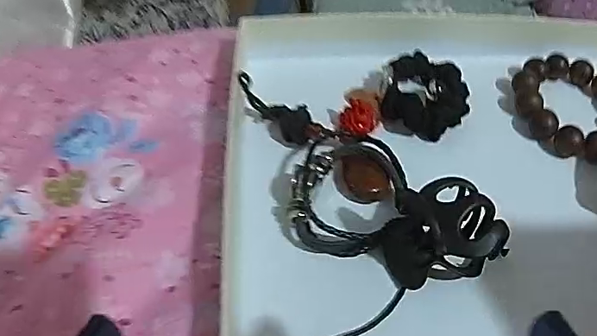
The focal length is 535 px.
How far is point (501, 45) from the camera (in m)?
0.36
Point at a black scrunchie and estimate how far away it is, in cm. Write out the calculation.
Pixel: (423, 97)
Edge pixels: (383, 85), (470, 109)
Size in the image = sqrt((470 - 383)^2 + (109 - 85)^2) = 90 px
Actual size ≈ 5.4 cm
Distance = focal length * actual size / size in the image = 535 * 5.4 / 90 = 32.1 cm
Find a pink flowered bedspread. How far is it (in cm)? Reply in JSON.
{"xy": [21, 231], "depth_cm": 24.7}
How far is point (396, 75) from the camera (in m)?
0.32
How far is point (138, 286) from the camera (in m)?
0.24
